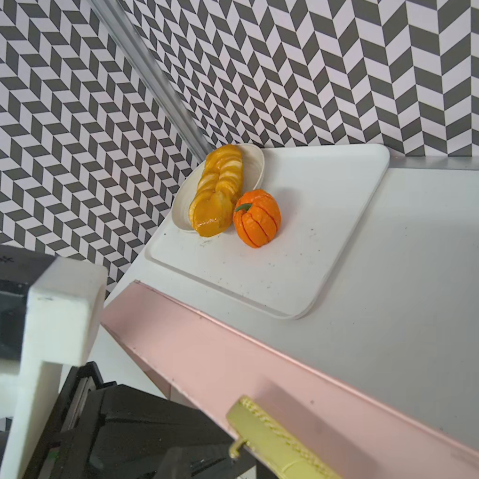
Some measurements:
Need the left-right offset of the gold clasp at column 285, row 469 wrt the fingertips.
0.6 inches to the right
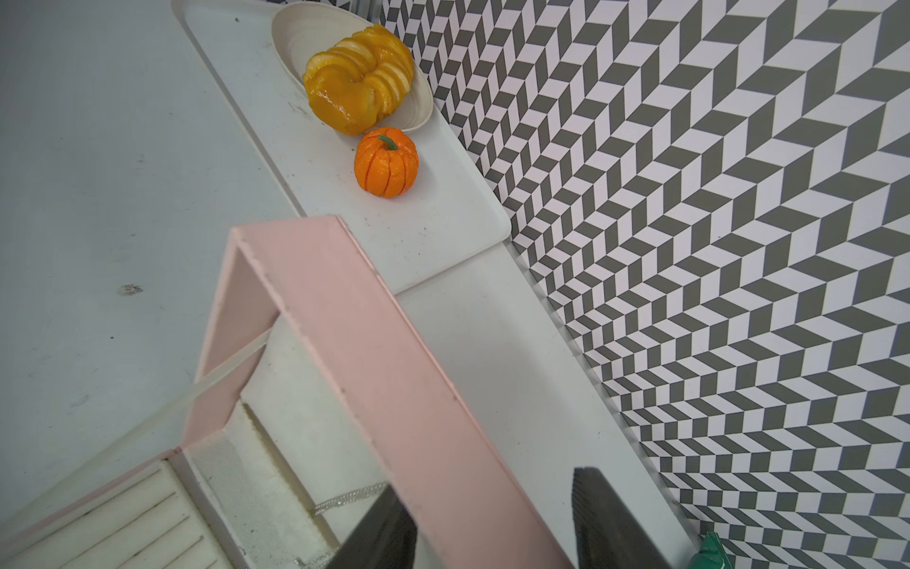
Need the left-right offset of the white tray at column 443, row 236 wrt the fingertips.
1.7 inches to the left
